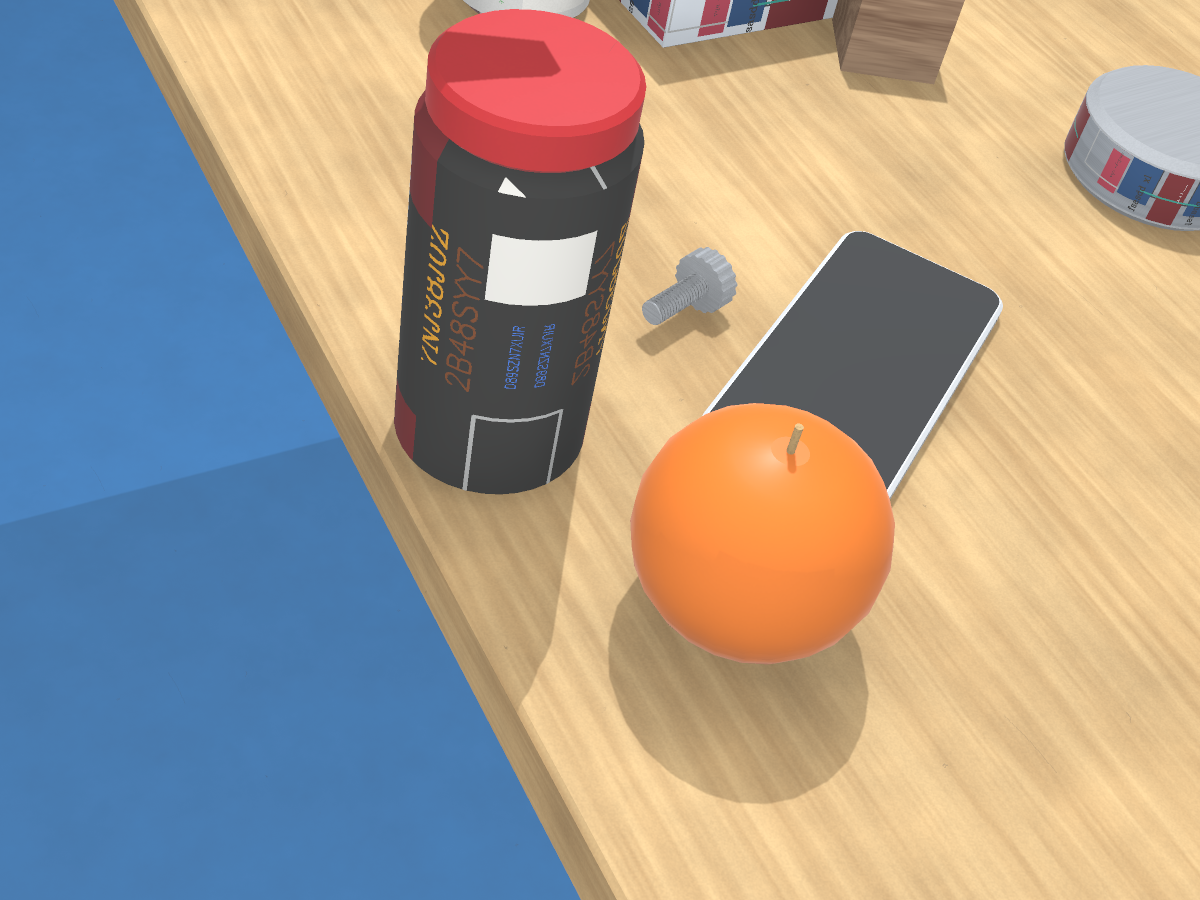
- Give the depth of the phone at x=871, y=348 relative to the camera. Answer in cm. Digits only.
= 55.0
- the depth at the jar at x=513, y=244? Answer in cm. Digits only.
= 39.9
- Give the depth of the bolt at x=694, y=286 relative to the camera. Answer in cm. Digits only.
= 54.7
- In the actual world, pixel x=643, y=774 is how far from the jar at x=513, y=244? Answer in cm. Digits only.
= 15.6
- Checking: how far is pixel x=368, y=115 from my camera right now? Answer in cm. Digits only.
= 61.6
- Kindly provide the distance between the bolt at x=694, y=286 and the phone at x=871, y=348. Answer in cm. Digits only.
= 7.1
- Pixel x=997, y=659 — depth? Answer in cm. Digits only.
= 46.8
